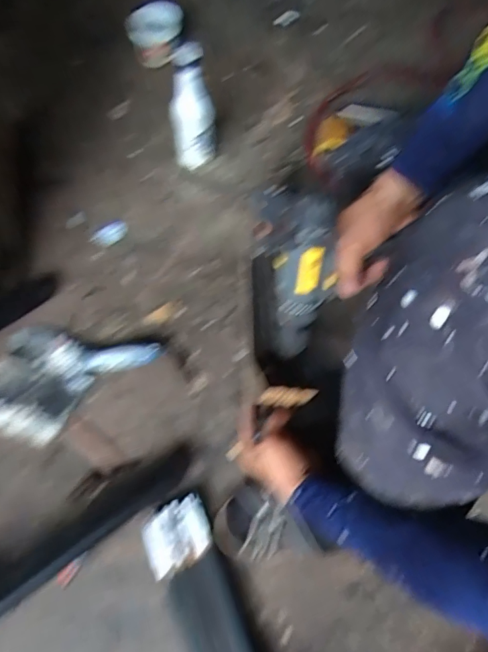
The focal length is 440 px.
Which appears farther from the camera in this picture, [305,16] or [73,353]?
[305,16]

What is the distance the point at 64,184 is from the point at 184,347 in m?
0.388

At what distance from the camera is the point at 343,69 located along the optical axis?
3.169ft

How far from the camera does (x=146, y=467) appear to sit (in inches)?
23.85

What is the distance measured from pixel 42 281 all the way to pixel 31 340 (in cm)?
10.6

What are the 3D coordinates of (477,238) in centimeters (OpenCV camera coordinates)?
(11.5, -4.3, 21.3)

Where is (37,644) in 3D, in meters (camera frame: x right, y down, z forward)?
(-0.240, 0.370, 0.522)

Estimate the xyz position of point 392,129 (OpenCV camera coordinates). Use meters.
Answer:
(0.194, -0.256, 0.563)

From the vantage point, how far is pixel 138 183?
0.788 m

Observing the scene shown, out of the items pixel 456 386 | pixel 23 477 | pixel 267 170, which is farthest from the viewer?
pixel 267 170

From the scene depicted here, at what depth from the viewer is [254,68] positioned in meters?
0.919

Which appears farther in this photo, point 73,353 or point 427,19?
point 427,19

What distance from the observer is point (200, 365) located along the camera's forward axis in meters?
0.666

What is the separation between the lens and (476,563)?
0.335 metres

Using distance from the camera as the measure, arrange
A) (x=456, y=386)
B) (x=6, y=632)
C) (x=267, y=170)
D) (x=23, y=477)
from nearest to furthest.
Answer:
1. (x=456, y=386)
2. (x=6, y=632)
3. (x=23, y=477)
4. (x=267, y=170)

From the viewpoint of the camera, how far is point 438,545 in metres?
0.365

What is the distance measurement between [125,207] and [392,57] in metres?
0.720

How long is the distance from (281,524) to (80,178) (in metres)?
0.672

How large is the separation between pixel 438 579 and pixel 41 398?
0.542 meters

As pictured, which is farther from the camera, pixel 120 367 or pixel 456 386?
pixel 120 367

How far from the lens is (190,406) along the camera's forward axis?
64.4 centimetres

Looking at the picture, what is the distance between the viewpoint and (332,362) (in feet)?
2.277

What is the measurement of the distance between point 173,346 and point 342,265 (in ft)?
1.013
